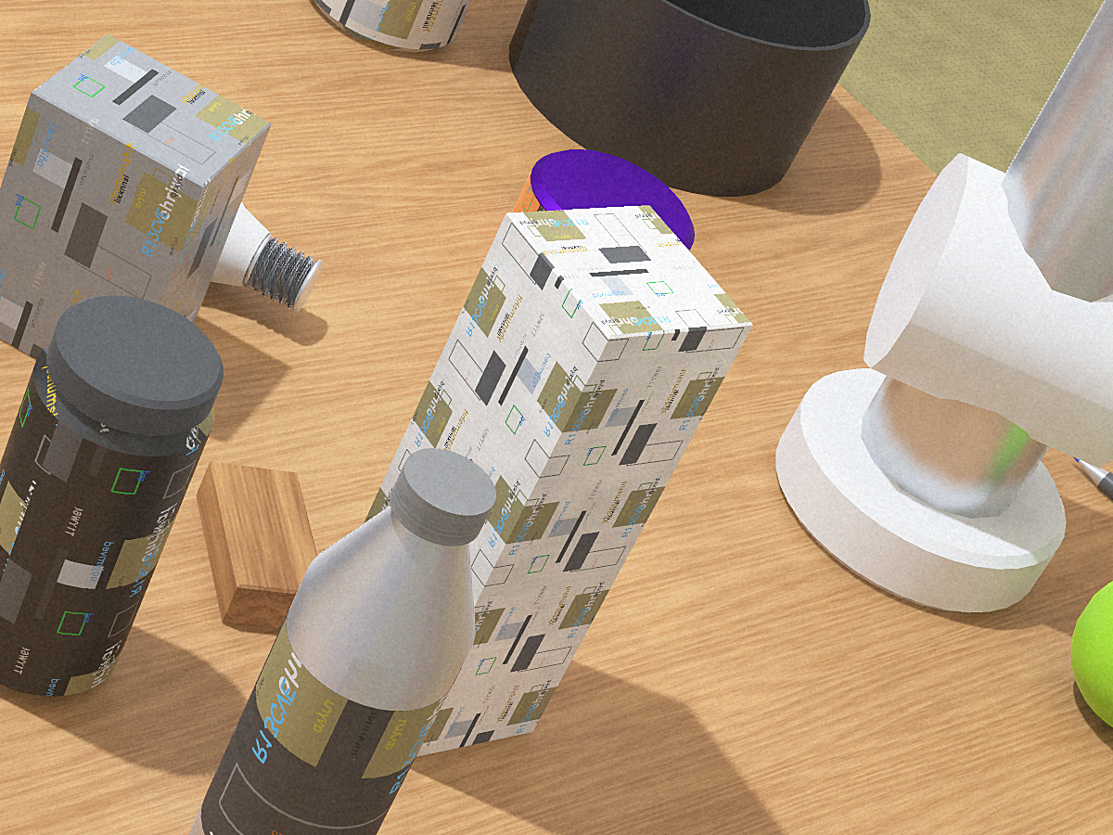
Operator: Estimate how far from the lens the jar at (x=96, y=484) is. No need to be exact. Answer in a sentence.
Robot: I'd estimate 87 cm.
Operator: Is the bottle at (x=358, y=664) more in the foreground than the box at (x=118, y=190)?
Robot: yes
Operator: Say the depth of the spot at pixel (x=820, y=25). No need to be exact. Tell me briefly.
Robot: 145 cm or so.
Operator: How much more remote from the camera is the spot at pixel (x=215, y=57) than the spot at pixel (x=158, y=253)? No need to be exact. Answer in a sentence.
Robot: It's 28 cm farther away.
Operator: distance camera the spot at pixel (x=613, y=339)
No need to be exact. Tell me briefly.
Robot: 86 cm.
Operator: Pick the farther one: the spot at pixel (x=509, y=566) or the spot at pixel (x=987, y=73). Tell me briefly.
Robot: Farther: the spot at pixel (x=987, y=73)
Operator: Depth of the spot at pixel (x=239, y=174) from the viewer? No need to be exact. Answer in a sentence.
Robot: It's about 106 cm away.
